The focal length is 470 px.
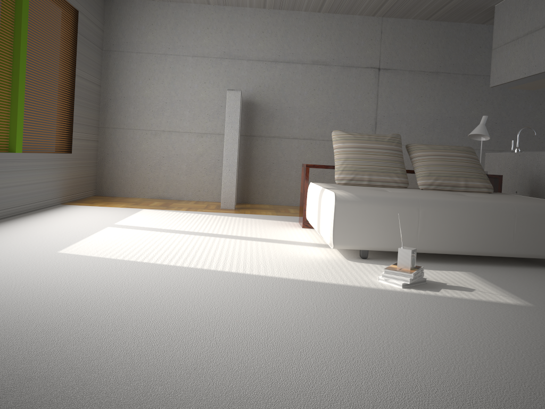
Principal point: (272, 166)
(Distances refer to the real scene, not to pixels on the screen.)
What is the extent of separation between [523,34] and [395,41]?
6.73ft

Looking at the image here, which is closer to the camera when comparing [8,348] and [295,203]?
[8,348]

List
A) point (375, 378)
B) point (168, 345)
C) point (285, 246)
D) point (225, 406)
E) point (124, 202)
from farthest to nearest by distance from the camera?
point (124, 202) → point (285, 246) → point (168, 345) → point (375, 378) → point (225, 406)

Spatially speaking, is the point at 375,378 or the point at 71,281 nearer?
the point at 375,378

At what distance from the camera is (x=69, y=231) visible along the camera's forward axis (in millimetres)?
4214

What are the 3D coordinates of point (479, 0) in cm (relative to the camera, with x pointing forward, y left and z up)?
(663, -291, 235)

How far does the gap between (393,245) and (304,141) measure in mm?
4110

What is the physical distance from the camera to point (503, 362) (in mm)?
1887

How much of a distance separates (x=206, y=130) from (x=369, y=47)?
296 centimetres

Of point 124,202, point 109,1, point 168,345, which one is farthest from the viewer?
point 109,1

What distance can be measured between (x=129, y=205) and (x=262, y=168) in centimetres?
219

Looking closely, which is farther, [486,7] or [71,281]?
[486,7]

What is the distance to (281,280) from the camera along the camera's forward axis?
295 cm

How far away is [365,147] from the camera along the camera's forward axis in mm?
5086

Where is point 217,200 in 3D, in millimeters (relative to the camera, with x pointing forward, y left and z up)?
(7594, 881, -543)

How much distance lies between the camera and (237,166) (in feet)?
23.8

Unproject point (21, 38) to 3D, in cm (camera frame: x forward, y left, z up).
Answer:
(487, 260, 133)

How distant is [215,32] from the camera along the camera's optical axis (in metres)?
7.53

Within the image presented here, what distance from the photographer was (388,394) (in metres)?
1.58

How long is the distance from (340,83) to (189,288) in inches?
220

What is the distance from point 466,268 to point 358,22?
5.08m

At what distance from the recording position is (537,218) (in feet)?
12.2

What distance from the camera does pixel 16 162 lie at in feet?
16.1
